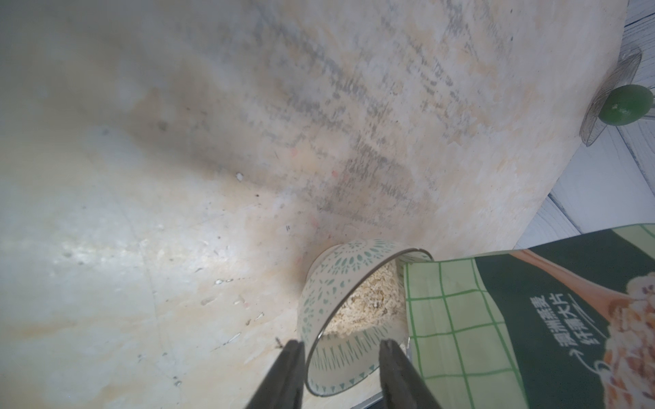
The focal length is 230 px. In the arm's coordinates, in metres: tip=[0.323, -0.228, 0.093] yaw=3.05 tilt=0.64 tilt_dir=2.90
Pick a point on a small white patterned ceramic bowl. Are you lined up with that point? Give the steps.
Small white patterned ceramic bowl: at (339, 360)
Where the gripper would land, going straight down: (263, 244)
Error right in the image ≈ 0.030 m
Error up in the image ≈ -0.099 m
Image right, in the arm's axes = (cos(yaw), sin(yaw)) = (cos(3.05), sin(3.05)) = (-0.996, 0.091)
Image up, in the arm's axes = (-sin(yaw), cos(yaw)) = (-0.091, -0.996)
Move = error right * image right + error up * image up = 0.030 * (-0.996, 0.091) + (-0.099) * (-0.091, -0.996) = (-0.021, 0.101) m
Goal = tip + move = (0.323, -0.228) + (-0.021, 0.101) = (0.302, -0.127) m
Distance to move = sqrt((-0.021)^2 + 0.101^2) = 0.103 m
Lined up (within 0.02 m)? 0.103 >= 0.02, so no
